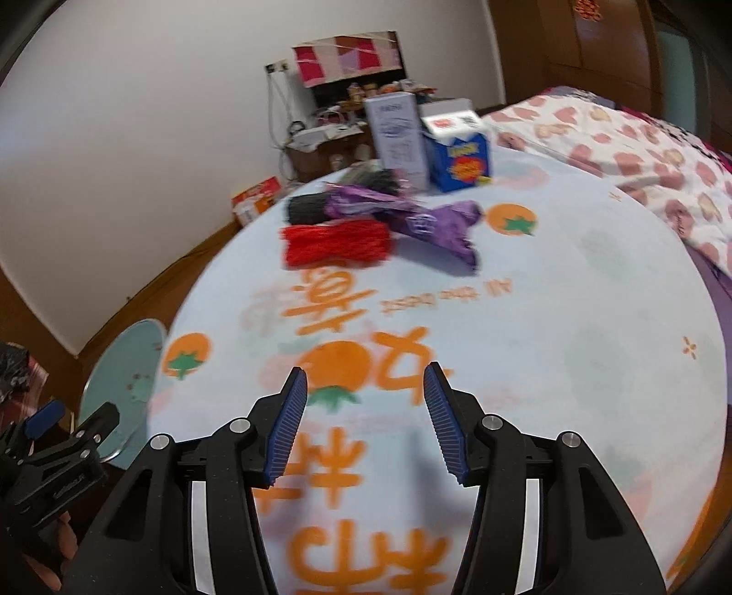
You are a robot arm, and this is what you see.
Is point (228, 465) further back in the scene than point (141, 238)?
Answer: no
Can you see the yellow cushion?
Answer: no
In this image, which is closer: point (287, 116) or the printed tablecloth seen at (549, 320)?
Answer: printed tablecloth seen at (549, 320)
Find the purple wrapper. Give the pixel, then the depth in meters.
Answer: (429, 219), 0.222 m
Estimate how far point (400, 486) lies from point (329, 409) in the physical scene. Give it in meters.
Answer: 0.068
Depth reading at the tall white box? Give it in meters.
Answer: 0.295
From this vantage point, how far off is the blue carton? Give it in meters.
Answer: 0.295
